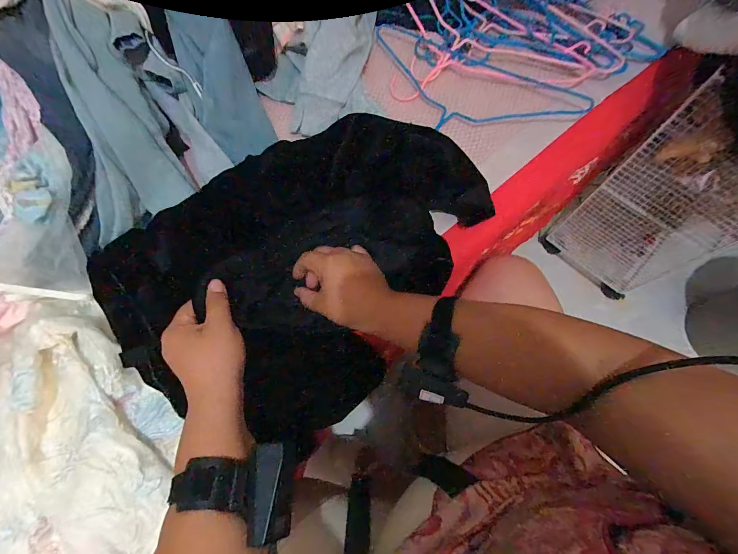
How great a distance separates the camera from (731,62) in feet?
1.415

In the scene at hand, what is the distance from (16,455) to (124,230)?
27.4cm

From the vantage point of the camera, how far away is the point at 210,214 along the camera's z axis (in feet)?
1.477

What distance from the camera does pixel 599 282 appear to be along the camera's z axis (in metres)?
0.899

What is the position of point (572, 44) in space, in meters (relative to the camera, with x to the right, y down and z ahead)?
(0.313, -0.357, 0.521)

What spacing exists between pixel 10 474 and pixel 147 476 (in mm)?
152

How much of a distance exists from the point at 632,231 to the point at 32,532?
105.7 centimetres

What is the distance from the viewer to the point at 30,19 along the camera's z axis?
0.478m

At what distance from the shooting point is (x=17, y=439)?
14.64 inches

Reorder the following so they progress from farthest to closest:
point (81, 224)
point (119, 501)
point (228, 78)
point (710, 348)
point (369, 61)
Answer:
point (710, 348) → point (369, 61) → point (228, 78) → point (81, 224) → point (119, 501)

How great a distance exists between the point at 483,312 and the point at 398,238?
0.490ft

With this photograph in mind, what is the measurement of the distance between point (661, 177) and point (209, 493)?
0.805m

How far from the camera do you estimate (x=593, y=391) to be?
27.9 centimetres

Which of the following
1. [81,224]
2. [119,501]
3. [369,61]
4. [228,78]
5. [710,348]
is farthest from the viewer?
[710,348]

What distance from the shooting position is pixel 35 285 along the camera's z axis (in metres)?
0.400

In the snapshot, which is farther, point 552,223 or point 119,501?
point 552,223

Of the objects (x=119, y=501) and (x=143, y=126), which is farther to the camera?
(x=143, y=126)

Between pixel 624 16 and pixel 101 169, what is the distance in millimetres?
813

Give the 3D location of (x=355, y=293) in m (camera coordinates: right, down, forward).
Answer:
(-0.014, 0.018, 0.369)

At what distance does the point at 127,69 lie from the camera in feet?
1.578

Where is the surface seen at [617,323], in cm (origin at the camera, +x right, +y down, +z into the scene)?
(67.9, 12.7, 92.5)

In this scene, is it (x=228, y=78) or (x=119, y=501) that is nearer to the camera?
(x=119, y=501)

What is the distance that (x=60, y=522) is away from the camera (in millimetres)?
358
